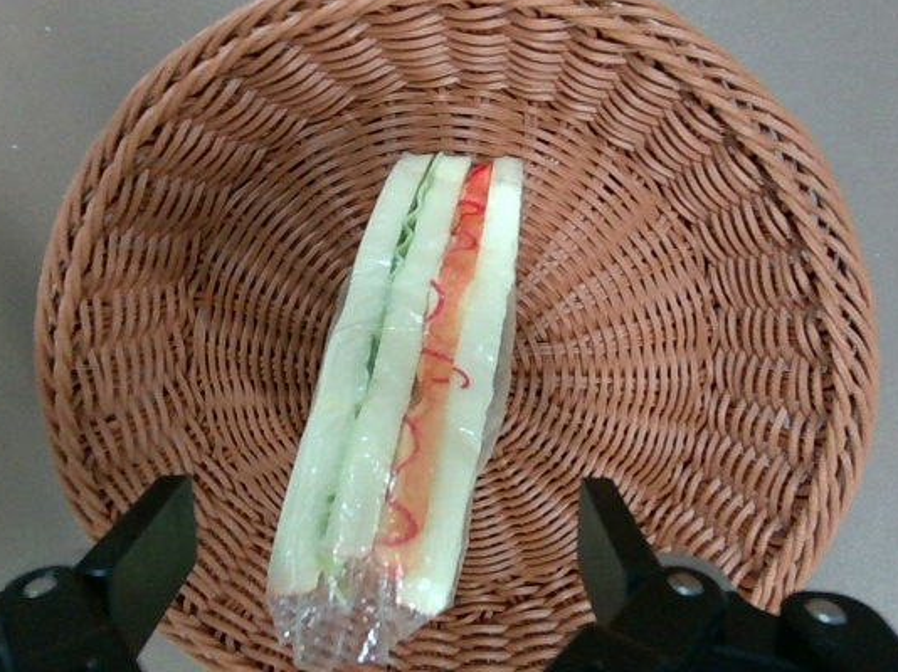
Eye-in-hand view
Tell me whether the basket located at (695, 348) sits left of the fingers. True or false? false
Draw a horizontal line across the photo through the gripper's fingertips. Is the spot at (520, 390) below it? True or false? False.
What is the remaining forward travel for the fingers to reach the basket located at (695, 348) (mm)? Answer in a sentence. Along the tool axis, the basket located at (695, 348) sits beyond the tool tip by 101mm.
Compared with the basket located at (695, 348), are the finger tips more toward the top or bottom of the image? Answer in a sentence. The finger tips are nearer the bottom of the image than the basket located at (695, 348).
